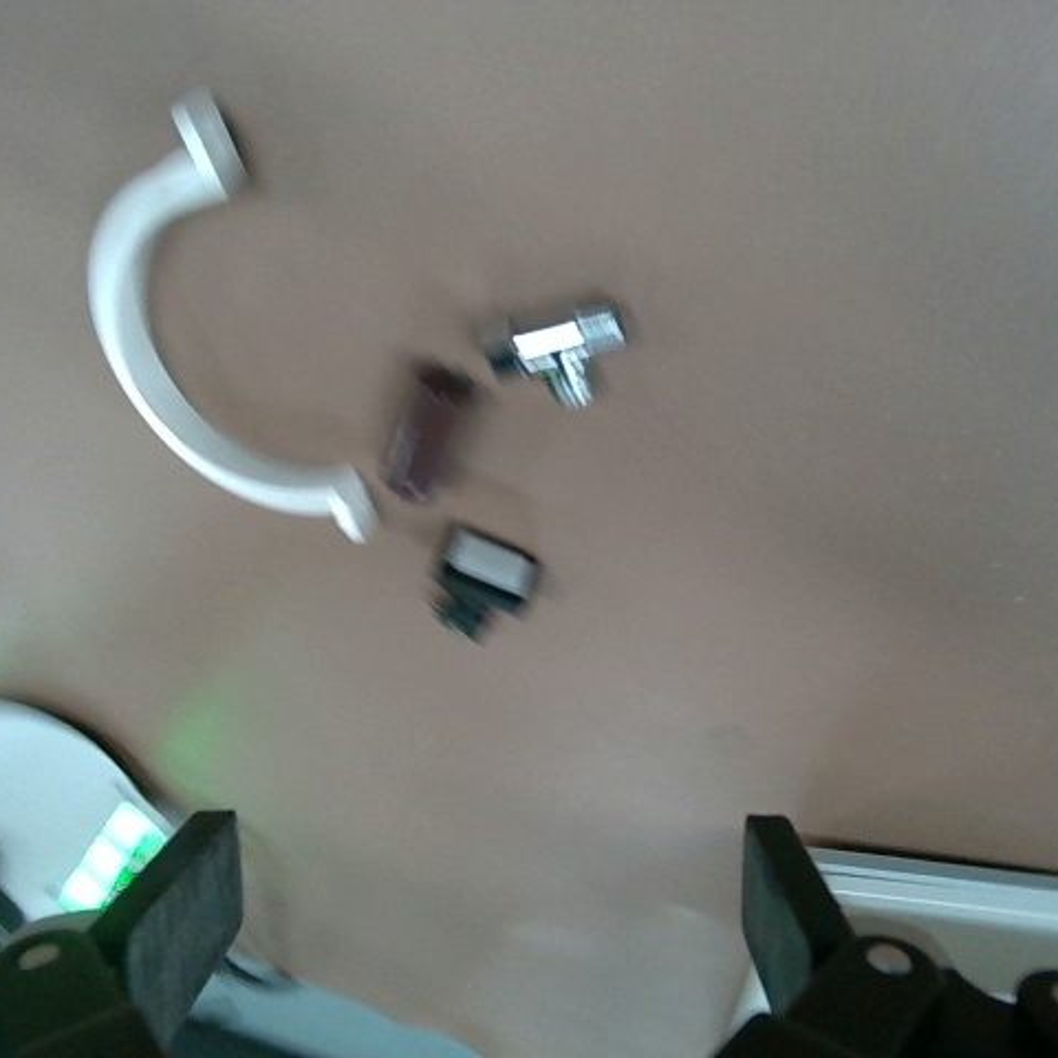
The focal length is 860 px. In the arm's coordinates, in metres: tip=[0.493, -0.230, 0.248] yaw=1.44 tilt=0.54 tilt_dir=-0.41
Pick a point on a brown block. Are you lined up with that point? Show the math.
Brown block: at (422, 430)
Where the gripper would land: (612, 347)
Gap right in the picture ~ -0.082 m
Gap up in the picture ~ -0.033 m
Picture right, in the arm's axes = (cos(yaw), sin(yaw)) = (cos(1.44), sin(1.44)) = (0.130, 0.991)
Picture up, in the arm's axes = (-sin(yaw), cos(yaw)) = (-0.991, 0.130)
Move = gap right * picture right + gap up * picture up = -0.082 * (0.130, 0.991) + (-0.033) * (-0.991, 0.130) = (0.022, -0.086) m
New position = tip + move = (0.493, -0.230) + (0.022, -0.086) = (0.515, -0.316) m
Length of the move = sqrt(0.022**2 + (-0.086)**2) = 0.089 m
Lined up (within 0.02 m)? 0.089 >= 0.02, so no
